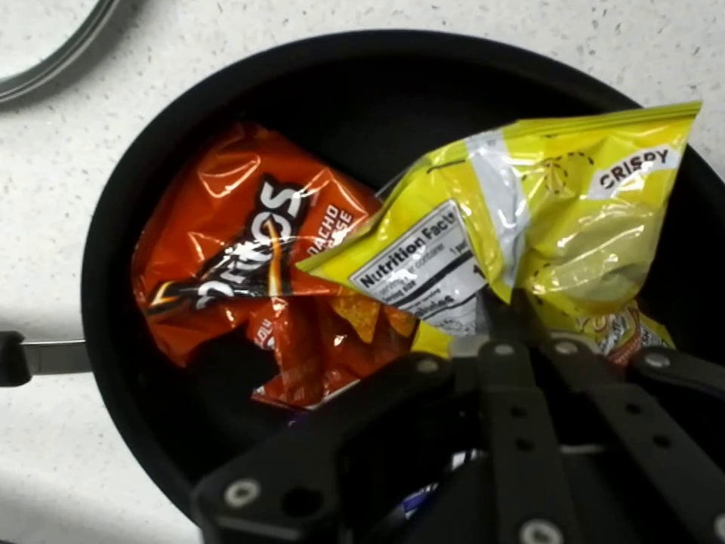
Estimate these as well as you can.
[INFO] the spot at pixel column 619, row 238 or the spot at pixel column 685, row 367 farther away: The spot at pixel column 619, row 238
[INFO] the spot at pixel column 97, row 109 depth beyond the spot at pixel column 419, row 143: 3.6 cm
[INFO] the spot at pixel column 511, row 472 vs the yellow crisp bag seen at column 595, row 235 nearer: The spot at pixel column 511, row 472
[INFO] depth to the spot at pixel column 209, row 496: 8.6 cm
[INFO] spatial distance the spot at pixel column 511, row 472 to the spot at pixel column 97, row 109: 26.2 cm
